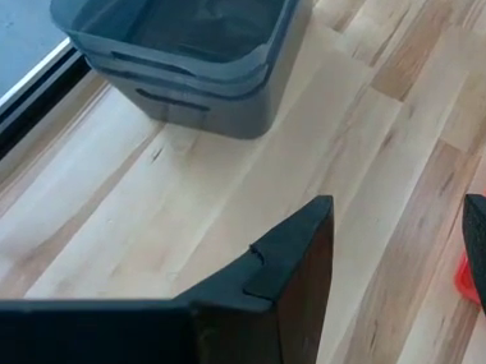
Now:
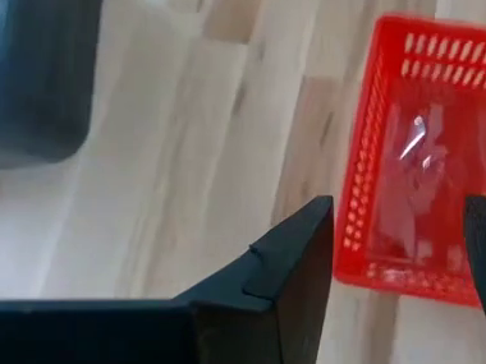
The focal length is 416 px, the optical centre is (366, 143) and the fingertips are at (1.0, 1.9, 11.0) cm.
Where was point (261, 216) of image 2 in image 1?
[383, 234]
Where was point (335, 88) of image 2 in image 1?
[460, 156]
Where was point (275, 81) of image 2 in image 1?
[416, 136]
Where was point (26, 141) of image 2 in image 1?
[227, 118]
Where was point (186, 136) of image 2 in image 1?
[341, 155]
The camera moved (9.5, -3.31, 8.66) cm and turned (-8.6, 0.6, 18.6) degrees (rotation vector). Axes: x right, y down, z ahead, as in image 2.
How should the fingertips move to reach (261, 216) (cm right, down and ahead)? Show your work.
Match in image 1: (383, 234)
Lens distortion: small
With the camera's turn undone = (383, 234) rotated by (8.6, -0.6, -18.6) degrees = (396, 162)
Shift in x = 396 - 261 = 135 px
Pixels from centre = 396 - 366 = 30 px
Depth = (focal length * move right - pixels from centre * move ahead) / shift = (416 * 9.5 - 30 * 8.66) / 135 = (3952 - 259.8) / 135 = 3692.2 / 135 = 27.3 cm
Right of the camera = (x - centre x) * depth / focal length = (261 - 366) * 27.3 / 416 = -6.9 cm
Down from the camera = (y - centre y) * depth / focal length = (216 - 143) * 27.3 / 416 = 4.8 cm
From the fingertips = (right, down, depth) - fingertips = (-6.9, 4.8, 27.3) - (1.0, 1.9, 11.0) = (-7.9, 2.9, 16.3) cm
If I closed now, would that point be between the fingertips? no
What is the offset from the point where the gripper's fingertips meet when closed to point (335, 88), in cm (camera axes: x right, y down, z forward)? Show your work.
Match in image 1: (460, 156)
Lens distortion: small
With the camera's turn undone = (460, 156) rotated by (8.6, -0.6, -18.6) degrees = (446, 64)
Shift in x = 446 - 335 = 111 px
Pixels from centre = 446 - 366 = 80 px
Depth = (focal length * move right - pixels from centre * move ahead) / shift = (416 * 9.5 - 80 * 8.66) / 111 = (3952 - 692.8) / 111 = 3259.2 / 111 = 29.4 cm
Right of the camera = (x - centre x) * depth / focal length = (335 - 366) * 29.4 / 416 = -2.2 cm
Down from the camera = (y - centre y) * depth / focal length = (88 - 143) * 29.4 / 416 = -3.9 cm
From the fingertips = (right, down, depth) - fingertips = (-2.2, -3.9, 29.4) - (1.0, 1.9, 11.0) = (-3.2, -5.8, 18.4) cm
If I closed now, would that point be between the fingertips? no
